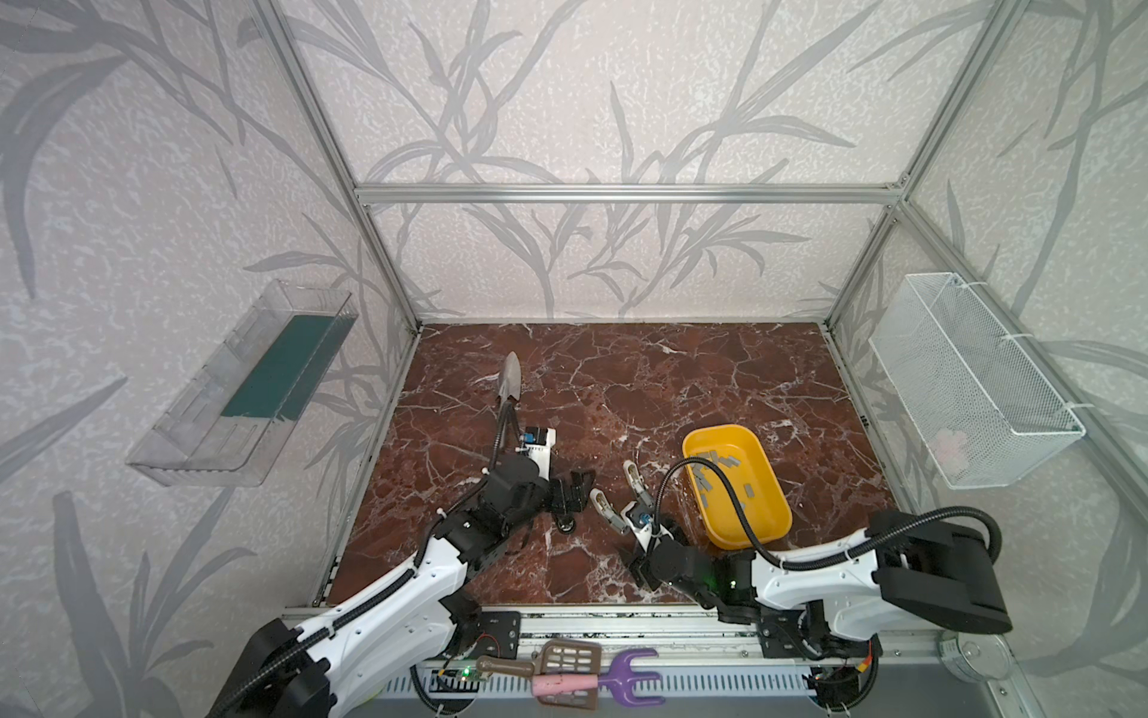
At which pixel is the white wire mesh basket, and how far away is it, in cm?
(995, 432), 62.0 cm
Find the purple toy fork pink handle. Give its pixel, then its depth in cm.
(621, 678), 69.2 cm
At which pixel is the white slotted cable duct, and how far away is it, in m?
(795, 682), 0.719 m
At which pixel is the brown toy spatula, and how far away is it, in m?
(556, 656), 0.740 m
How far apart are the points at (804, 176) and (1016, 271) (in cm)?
42.2
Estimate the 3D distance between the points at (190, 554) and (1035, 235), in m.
1.351
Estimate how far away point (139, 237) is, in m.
0.536
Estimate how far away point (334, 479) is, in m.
0.931
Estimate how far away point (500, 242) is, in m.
1.087
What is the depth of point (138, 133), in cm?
53.6
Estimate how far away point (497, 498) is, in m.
0.613
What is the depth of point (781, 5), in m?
0.733
